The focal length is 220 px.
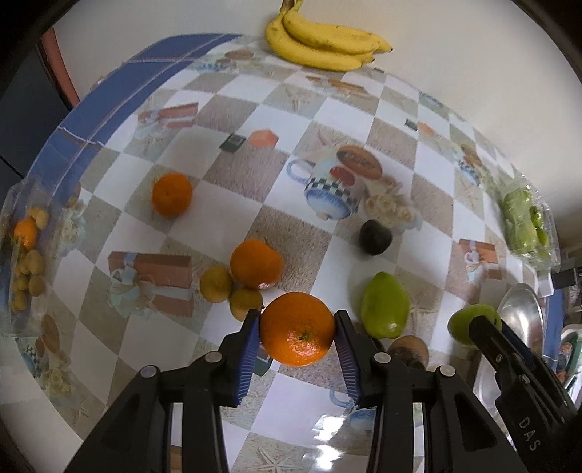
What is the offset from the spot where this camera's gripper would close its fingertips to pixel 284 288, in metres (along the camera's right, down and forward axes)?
(-0.008, -0.009, 0.044)

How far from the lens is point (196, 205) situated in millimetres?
183

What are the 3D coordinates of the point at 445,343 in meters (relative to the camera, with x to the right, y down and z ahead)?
(0.154, 0.089, 0.178)

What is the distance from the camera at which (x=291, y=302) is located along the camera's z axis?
0.105 meters

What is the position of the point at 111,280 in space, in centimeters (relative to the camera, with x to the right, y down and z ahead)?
(-16.9, 2.3, 15.4)

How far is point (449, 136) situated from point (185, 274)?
40.6 centimetres

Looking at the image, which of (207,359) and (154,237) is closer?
(207,359)

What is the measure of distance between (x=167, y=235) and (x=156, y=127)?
0.496 feet

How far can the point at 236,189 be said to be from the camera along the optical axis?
19.1 cm

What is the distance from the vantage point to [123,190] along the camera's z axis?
0.581 ft

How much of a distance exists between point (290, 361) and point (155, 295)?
0.128m

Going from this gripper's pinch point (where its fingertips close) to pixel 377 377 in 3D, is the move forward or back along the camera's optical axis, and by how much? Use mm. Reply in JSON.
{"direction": "back", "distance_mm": 64}

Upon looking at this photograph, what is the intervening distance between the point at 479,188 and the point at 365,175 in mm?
207

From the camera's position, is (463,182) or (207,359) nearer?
(207,359)

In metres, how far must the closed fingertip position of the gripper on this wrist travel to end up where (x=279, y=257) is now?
0.045

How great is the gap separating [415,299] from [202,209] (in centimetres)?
21.1

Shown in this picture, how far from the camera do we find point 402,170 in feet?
0.725

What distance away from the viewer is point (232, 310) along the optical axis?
0.482 ft

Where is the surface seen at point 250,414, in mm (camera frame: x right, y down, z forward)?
(-35, 126, 144)

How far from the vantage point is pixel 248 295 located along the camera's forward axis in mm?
149

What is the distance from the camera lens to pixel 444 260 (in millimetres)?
200

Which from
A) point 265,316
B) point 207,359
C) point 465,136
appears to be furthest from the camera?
point 465,136

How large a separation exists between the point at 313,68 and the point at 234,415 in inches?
17.60

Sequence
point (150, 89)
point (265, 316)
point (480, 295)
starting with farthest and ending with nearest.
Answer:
point (150, 89), point (480, 295), point (265, 316)

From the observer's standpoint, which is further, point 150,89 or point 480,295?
point 150,89

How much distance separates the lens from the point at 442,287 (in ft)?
0.631

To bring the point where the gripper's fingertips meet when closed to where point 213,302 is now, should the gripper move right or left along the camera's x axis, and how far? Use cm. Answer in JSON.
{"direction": "left", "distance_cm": 5.8}
